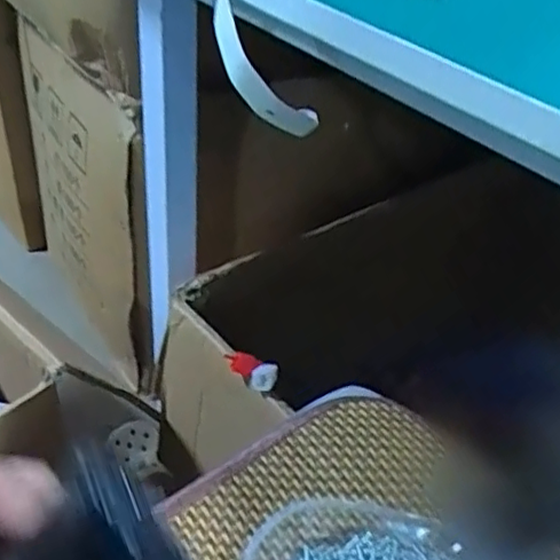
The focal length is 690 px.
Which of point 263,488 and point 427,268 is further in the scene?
point 427,268

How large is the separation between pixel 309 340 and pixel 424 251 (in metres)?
0.244

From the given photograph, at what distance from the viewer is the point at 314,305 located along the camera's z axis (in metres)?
1.115

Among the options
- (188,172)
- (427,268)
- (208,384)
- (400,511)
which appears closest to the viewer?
(400,511)

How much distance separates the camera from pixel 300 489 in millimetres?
429

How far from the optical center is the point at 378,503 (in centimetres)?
41.9

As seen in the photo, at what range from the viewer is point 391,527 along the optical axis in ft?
1.353

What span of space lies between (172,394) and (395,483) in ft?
1.277

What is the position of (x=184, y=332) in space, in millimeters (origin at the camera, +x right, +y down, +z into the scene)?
(-99, 55, 714)

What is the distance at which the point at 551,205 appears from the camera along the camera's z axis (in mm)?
1032

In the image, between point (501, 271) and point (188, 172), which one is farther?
point (501, 271)

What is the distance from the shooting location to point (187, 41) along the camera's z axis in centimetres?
68.3

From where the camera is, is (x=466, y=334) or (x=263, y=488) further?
(x=466, y=334)

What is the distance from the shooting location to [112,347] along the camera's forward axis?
1.288m

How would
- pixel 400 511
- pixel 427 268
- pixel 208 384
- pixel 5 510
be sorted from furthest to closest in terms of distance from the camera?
pixel 427 268, pixel 208 384, pixel 400 511, pixel 5 510

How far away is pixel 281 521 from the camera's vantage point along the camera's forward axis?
0.404 m

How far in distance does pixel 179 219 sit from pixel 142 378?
0.379m

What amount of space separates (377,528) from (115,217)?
711 millimetres

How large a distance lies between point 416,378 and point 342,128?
46.5 centimetres

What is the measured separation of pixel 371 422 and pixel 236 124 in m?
0.505

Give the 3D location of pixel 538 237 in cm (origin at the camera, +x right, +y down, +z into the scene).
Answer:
(39.7, -6.5, 106.7)

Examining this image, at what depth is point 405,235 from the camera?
102.6cm

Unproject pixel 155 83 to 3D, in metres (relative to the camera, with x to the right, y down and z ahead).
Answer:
(-0.125, -0.197, 0.698)
